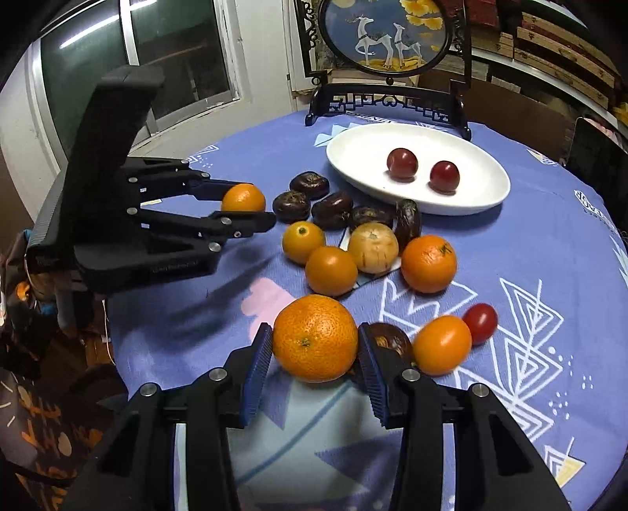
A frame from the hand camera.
Estimate how far from the lens the point at (301, 204) is. Reply in plain English.
9.5 inches, roughly.

What's the camera depth reading for the point at (302, 462)? Reply in plain English.
It's 4.1 inches away.

i need the depth for the point at (128, 234)
Reply in plain English.
3.8 inches, roughly.

Looking at this photo, what's the depth of the point at (286, 445)? Reply in plain English.
The depth is 4.5 inches.

what is distance of the point at (192, 144) to the camera
Reply in plain English.
Estimated at 42.9 inches.

Measure how far the point at (286, 445) and the point at (206, 120) are from each other. Reply in plain English.
Close to 57.7 inches.

How far is the point at (344, 296) from where the picture was taken? Reply in plain English.
Maybe 7.3 inches.

